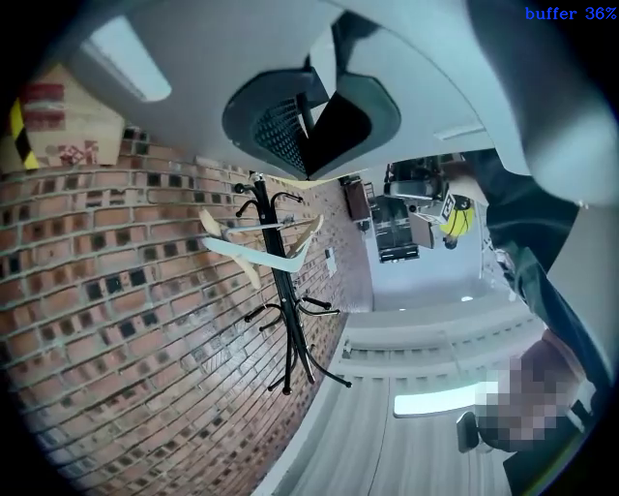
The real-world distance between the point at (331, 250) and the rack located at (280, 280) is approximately 1.410 m.
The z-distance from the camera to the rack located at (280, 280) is 0.419 m.
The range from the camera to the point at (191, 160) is 0.441 m.
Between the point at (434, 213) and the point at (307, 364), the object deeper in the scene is the point at (307, 364).
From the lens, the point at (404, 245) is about 4.271 m away.
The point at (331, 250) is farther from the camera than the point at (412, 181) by 1.553 m.
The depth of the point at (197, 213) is 0.467 m.
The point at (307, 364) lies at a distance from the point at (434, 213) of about 0.607 m.
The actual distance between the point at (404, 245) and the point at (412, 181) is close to 5.017 m.
